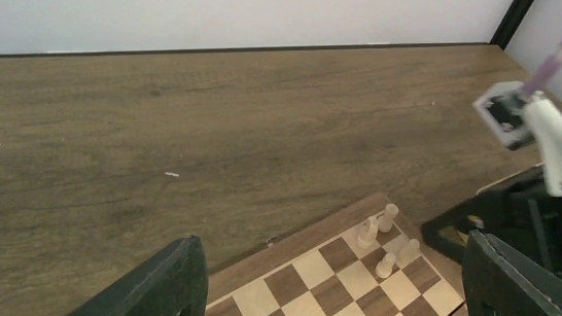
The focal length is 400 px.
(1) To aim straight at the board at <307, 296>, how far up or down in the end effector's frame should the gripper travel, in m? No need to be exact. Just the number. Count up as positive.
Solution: -0.23
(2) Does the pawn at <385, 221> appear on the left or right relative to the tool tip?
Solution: right
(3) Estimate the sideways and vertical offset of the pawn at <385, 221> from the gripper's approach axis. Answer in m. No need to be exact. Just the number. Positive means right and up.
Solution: 0.05, -0.21
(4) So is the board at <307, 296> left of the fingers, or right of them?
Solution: left
